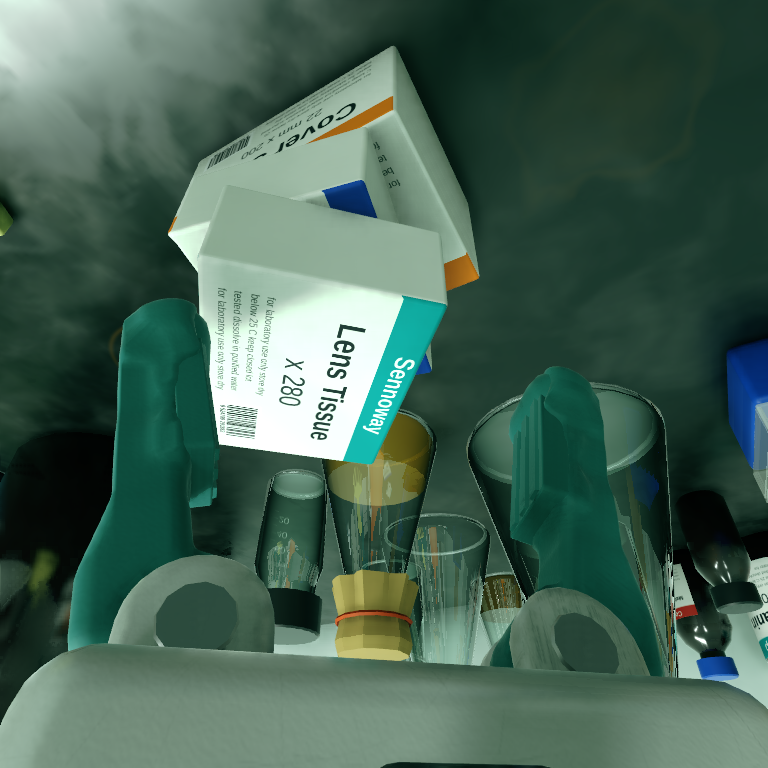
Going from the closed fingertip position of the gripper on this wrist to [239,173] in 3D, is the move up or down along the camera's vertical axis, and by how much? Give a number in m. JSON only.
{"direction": "up", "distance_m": 0.060}

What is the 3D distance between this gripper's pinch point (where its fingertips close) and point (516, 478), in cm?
4.1

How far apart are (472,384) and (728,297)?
14.2 centimetres

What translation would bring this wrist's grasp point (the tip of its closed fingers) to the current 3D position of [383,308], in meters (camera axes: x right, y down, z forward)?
(0.003, -0.015, 0.002)

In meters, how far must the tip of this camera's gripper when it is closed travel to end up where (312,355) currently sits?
0.023

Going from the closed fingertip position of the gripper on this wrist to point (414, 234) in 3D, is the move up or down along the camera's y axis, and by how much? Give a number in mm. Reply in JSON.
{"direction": "up", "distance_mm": 37}

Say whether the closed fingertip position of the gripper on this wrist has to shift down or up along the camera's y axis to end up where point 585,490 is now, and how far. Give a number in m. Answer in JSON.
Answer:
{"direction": "down", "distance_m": 0.023}

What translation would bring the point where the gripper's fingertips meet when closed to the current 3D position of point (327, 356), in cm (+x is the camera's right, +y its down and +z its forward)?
(-1.2, -0.4, 1.6)

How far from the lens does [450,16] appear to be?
17.2 centimetres

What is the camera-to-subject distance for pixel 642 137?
202mm

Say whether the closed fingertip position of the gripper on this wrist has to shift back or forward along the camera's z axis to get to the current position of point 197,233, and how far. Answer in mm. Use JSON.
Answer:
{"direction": "forward", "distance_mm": 22}

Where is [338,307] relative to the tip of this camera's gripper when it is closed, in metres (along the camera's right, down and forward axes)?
(-0.008, -0.015, 0.002)

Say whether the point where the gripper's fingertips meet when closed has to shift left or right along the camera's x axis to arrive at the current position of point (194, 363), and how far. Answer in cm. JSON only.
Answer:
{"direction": "left", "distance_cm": 3.3}

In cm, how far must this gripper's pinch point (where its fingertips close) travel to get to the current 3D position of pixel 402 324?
1.5

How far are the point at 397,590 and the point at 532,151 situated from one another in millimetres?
228

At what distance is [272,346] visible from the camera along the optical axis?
13.6 cm

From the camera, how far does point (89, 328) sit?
0.289 m

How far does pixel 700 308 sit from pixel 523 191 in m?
0.126

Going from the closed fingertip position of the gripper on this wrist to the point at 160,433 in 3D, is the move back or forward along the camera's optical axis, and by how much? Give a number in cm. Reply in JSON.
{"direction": "back", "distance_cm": 4.1}

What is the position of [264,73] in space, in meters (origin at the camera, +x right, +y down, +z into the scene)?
(-0.043, -0.111, 0.186)
